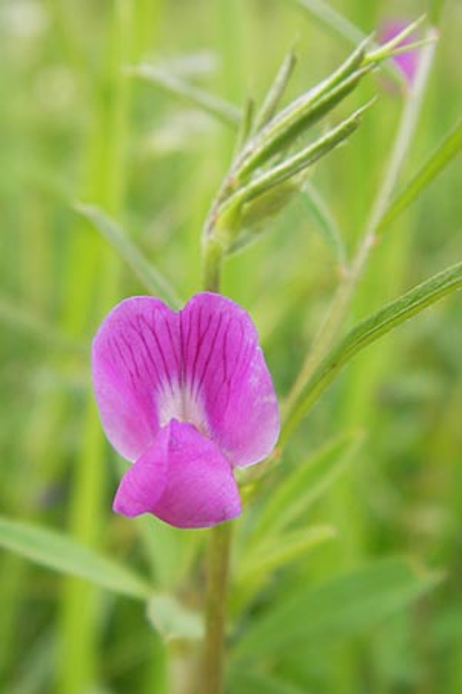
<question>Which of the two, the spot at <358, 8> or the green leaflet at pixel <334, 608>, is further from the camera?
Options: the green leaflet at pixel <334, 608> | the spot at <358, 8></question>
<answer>the spot at <358, 8></answer>
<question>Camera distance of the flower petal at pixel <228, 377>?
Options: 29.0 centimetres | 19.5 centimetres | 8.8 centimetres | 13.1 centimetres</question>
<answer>13.1 centimetres</answer>
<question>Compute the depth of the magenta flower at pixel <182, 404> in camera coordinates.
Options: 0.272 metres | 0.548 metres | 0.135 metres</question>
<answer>0.135 metres</answer>
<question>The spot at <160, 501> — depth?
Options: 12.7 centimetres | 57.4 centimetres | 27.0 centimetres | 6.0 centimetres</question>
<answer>12.7 centimetres</answer>
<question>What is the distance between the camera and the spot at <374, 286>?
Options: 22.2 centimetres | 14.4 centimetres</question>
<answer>22.2 centimetres</answer>
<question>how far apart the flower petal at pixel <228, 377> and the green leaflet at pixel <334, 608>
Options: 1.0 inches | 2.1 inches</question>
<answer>2.1 inches</answer>
